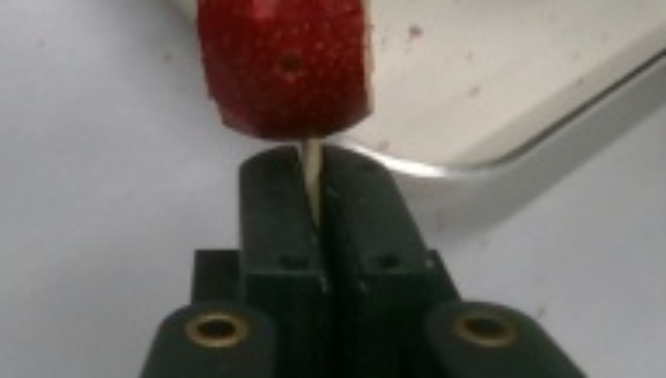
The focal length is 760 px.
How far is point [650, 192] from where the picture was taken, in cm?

18.5 cm

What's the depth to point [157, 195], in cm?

15.5 cm

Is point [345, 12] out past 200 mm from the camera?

No

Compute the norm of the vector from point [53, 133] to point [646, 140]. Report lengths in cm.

14.1 cm

